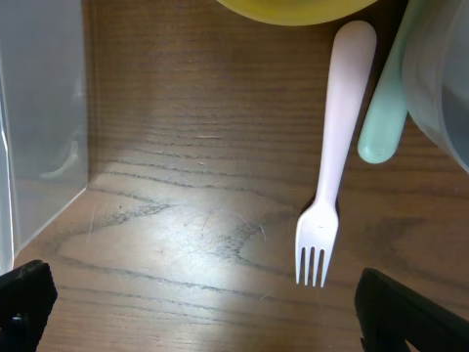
Input: Is the tool tip left of the mint-green handle?
Output: Yep
Input: Is the tool tip left of the fork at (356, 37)?
Output: Yep
Input: Distance of the mint-green handle from the lens (cm)?
Output: Approximately 17.5 cm
Input: What's the approach distance from the fingertips to the fork (cm)?
Output: Approximately 10.9 cm
Input: To have my jaws aim straight at the mint-green handle, which way in my camera view: up or down?
Output: Up
Input: Which vertical way does the arm shift, in its camera's picture, to aim straight at the fork?
Output: Up
